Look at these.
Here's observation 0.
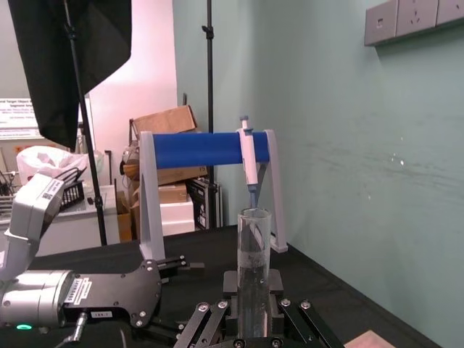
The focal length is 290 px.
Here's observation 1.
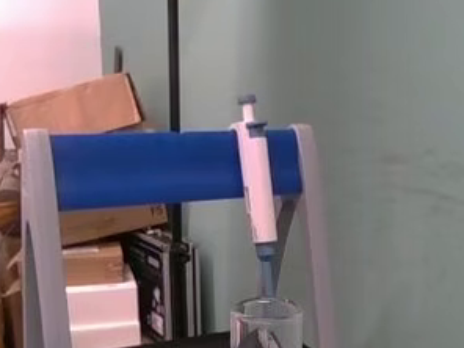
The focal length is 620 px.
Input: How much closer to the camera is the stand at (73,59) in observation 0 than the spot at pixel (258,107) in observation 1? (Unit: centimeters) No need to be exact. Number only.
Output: 45
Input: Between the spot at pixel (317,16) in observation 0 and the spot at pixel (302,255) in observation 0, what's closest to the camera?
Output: spot at pixel (302,255) in observation 0
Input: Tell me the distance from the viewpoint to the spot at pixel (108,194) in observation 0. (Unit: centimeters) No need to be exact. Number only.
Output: 134
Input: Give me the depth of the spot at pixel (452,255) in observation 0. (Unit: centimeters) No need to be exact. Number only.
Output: 62
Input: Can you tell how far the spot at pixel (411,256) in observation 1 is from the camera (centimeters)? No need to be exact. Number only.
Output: 99
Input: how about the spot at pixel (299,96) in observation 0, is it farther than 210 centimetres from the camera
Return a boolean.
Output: False
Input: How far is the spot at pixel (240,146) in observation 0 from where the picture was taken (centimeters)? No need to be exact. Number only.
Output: 62
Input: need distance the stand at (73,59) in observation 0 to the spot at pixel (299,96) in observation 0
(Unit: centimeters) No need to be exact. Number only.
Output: 80
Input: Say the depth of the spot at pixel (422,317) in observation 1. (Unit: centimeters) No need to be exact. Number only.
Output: 97
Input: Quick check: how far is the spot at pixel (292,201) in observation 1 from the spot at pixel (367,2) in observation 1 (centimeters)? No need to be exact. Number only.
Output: 51
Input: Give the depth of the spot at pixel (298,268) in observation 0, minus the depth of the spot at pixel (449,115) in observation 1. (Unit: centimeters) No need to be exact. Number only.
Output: -31
